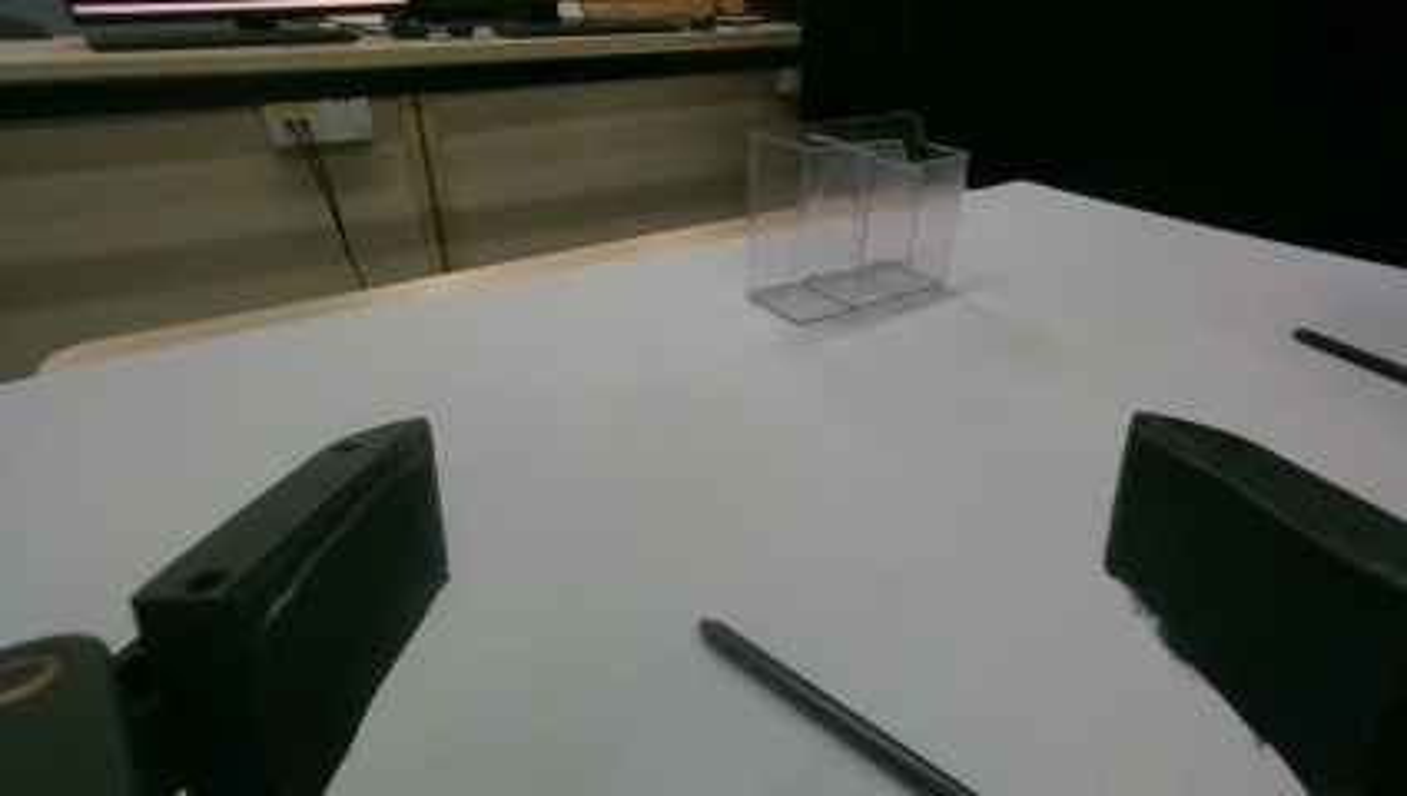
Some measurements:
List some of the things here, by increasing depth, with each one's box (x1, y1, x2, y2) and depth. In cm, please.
1. black pen: [700, 620, 976, 796], 19.8 cm
2. clear plastic pen holder: [747, 116, 966, 322], 40.4 cm
3. black keyboard: [86, 27, 358, 53], 98.4 cm
4. white power outlet: [262, 100, 375, 149], 129.4 cm
5. black keyboard: [491, 20, 684, 40], 162.9 cm

